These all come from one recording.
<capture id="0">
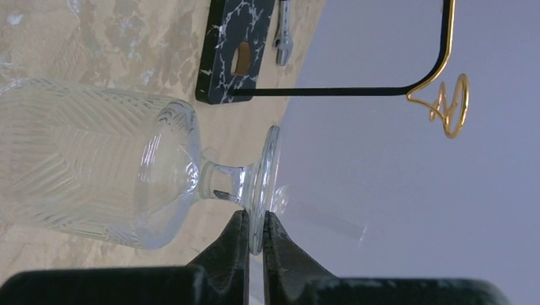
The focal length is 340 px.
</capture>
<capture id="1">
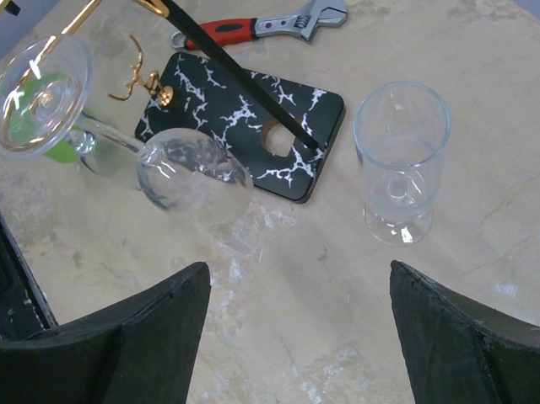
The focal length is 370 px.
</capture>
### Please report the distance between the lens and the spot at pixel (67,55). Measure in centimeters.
approx. 19.2 cm

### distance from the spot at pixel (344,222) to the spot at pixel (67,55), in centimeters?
approx. 30.9 cm

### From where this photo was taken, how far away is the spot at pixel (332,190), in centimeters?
approx. 43.0 cm

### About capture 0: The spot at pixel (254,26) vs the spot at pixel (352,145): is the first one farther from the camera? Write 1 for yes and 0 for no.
0

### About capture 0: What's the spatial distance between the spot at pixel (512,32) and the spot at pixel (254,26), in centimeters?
approx. 56.0 cm

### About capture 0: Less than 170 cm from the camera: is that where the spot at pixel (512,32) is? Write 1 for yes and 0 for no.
1

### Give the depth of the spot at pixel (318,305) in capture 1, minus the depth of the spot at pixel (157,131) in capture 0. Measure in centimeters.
28.4 cm

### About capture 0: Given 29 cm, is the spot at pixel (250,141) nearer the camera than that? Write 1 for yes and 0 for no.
0

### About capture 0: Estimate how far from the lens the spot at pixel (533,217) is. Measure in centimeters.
approx. 63.1 cm

